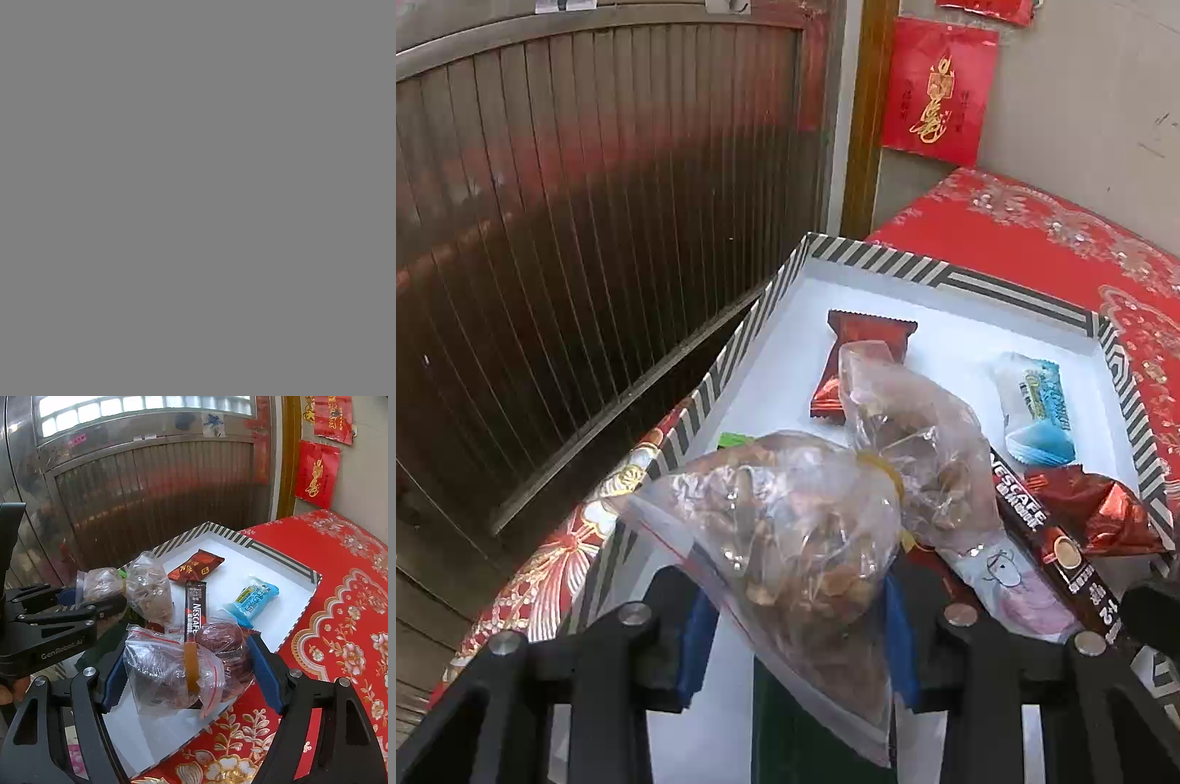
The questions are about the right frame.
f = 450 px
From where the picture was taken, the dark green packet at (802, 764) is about 10.2 cm away.
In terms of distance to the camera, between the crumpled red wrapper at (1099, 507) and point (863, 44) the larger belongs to point (863, 44).
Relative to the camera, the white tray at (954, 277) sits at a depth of 27.6 cm.
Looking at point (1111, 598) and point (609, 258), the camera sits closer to point (1111, 598).
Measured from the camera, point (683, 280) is 51.9 cm away.
